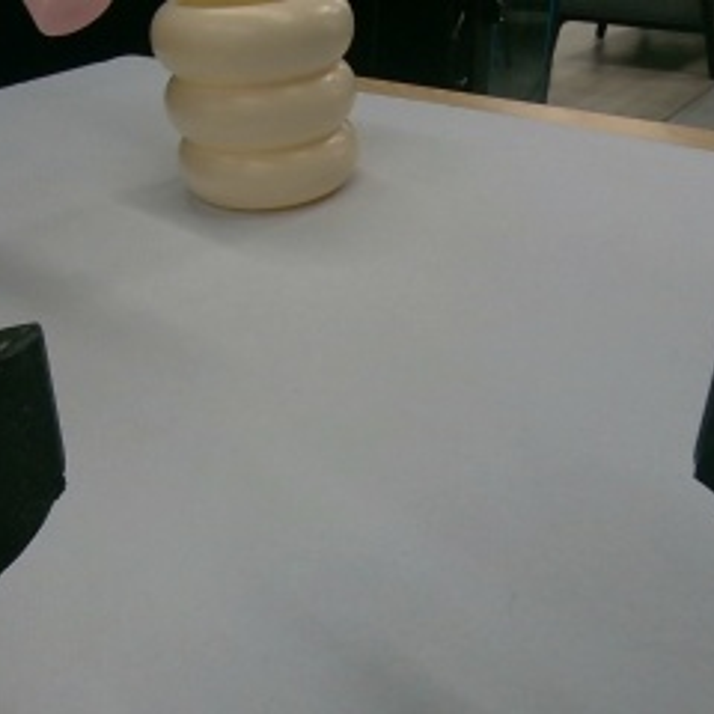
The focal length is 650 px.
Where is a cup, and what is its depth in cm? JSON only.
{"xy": [260, 105], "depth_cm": 31.3}
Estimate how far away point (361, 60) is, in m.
1.449
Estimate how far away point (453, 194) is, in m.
0.352
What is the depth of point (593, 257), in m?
0.286
